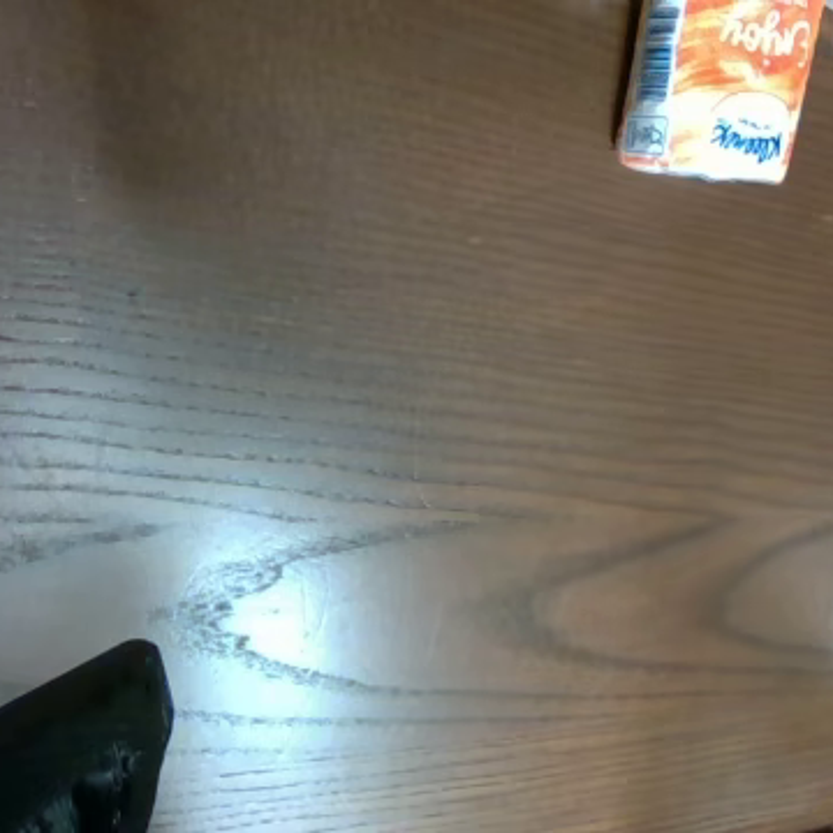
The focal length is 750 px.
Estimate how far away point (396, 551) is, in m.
0.27
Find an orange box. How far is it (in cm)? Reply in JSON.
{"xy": [725, 49], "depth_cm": 22.0}
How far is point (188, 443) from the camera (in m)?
0.23
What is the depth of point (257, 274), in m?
0.22
